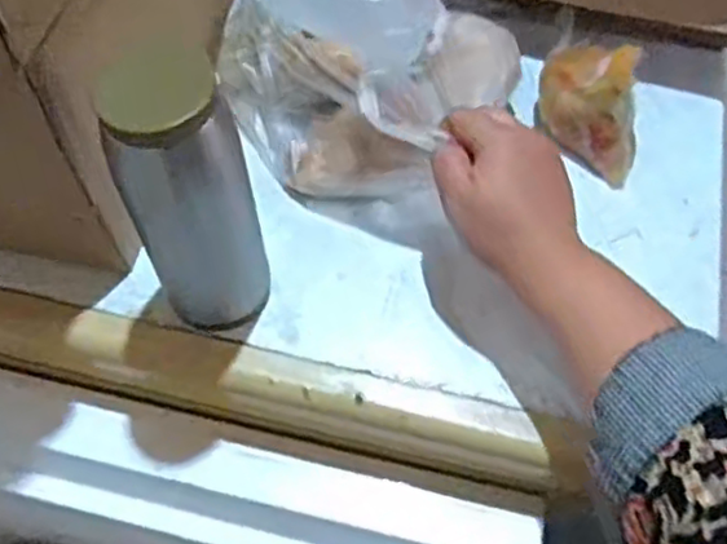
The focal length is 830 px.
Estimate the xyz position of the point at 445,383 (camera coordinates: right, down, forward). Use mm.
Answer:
(52, 71, 536)

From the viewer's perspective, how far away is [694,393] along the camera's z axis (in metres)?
0.401

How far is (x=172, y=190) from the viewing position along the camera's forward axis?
0.432 m

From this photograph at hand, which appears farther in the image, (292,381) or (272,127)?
(272,127)

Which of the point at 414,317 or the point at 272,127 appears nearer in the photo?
the point at 414,317

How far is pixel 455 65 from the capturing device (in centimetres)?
60.4

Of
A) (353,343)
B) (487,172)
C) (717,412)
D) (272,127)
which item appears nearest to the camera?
(717,412)

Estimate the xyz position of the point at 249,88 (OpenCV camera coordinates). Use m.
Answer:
(-0.088, -0.141, 0.629)

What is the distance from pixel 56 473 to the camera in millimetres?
603

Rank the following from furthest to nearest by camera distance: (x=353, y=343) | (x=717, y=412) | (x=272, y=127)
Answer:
(x=272, y=127) > (x=353, y=343) > (x=717, y=412)

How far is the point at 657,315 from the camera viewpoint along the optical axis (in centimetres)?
44.9

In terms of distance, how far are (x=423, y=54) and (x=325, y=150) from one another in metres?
0.098

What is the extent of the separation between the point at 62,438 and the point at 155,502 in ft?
0.265

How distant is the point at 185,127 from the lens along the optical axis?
401 mm

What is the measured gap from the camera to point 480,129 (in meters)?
0.502

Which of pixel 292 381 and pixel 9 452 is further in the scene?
pixel 9 452

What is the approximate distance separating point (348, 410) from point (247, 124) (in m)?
0.239

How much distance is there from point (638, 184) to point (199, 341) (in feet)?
1.107

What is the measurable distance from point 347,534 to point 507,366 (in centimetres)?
15.8

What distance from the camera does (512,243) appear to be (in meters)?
0.478

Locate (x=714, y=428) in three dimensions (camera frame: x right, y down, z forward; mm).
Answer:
(160, 71, 390)

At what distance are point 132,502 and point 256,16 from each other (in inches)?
14.43

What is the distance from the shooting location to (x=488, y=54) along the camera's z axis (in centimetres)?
60.0
